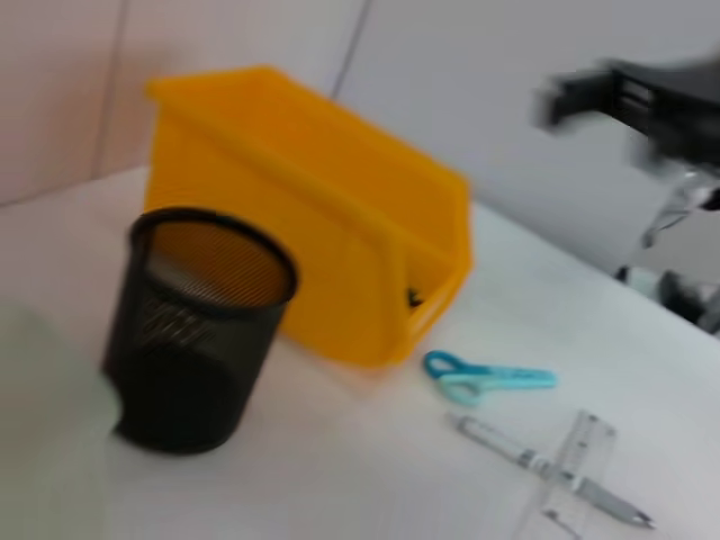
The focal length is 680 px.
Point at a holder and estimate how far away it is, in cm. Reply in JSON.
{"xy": [197, 326], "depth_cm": 30.3}
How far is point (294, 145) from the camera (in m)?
0.526
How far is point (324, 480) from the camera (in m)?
0.373
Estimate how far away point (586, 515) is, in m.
0.433
